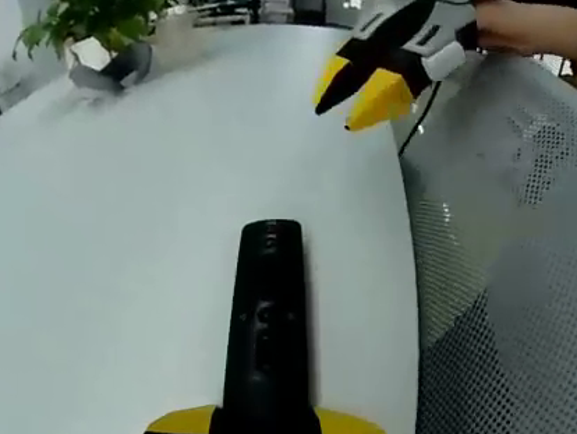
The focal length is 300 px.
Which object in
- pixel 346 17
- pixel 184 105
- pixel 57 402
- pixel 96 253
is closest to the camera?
pixel 57 402

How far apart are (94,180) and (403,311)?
28.9cm

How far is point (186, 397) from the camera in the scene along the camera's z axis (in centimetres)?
11.6

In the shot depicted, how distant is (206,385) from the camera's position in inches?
4.78

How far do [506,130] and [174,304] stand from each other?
0.255 m

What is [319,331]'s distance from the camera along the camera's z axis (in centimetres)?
14.6

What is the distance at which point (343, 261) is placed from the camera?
0.599ft

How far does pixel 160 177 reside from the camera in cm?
24.3

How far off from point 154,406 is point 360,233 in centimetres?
16.7

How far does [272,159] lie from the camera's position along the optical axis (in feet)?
0.868

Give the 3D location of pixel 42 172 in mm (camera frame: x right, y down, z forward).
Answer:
(-298, -69, 267)

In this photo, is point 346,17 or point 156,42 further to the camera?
point 346,17

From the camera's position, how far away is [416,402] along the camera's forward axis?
11.7cm

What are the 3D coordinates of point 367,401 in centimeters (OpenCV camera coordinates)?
(4.0, 8.7, 11.8)

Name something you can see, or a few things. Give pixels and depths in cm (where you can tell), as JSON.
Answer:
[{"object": "remote", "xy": [268, 321], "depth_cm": 12.3}, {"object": "potted plant", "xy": [103, 7]}]

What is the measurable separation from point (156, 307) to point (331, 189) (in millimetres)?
157

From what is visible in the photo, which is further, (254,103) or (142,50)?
(142,50)

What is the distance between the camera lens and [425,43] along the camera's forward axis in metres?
0.152
